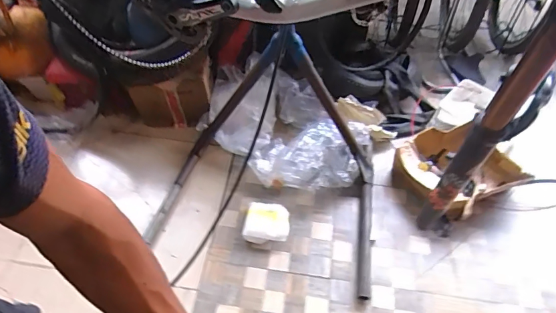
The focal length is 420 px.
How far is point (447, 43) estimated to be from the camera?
2.174 meters

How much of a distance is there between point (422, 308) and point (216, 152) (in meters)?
0.902

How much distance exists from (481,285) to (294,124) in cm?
87.9

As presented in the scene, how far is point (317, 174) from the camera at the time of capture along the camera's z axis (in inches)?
59.34

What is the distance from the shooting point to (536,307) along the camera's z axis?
4.245 ft

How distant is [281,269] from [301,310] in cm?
14.3

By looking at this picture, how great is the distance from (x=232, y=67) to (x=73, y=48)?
601 mm

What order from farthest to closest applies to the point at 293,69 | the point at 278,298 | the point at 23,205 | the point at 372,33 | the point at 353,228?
1. the point at 372,33
2. the point at 293,69
3. the point at 353,228
4. the point at 278,298
5. the point at 23,205

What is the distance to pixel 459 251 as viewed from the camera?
1.403 meters

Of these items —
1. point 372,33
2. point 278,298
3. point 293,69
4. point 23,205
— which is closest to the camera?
point 23,205

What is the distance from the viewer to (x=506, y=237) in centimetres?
146.4

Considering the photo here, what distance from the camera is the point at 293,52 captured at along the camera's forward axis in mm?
1224

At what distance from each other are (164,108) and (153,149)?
16.7cm

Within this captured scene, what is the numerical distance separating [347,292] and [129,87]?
105.5cm

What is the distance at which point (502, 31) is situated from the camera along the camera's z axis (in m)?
2.243

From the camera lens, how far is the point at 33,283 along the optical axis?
49.88 inches

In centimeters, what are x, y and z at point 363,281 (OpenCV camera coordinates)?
(27.2, 39.7, 132.8)

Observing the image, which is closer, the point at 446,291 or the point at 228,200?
the point at 446,291

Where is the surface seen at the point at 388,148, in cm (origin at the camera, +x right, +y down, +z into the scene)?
(44.0, -3.1, 166.5)

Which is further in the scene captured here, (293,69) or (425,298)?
(293,69)

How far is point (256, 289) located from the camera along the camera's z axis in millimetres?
1296

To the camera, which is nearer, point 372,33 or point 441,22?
point 372,33

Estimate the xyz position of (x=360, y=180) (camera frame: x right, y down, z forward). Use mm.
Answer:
(311, 89, 1576)
